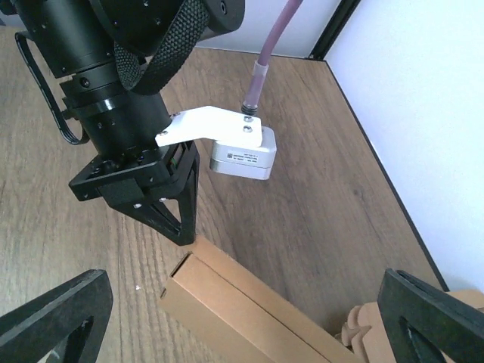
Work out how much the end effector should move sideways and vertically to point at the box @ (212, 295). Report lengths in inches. 1.1 in left, then 5.1 in down
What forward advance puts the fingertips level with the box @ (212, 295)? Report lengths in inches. 4.8 in
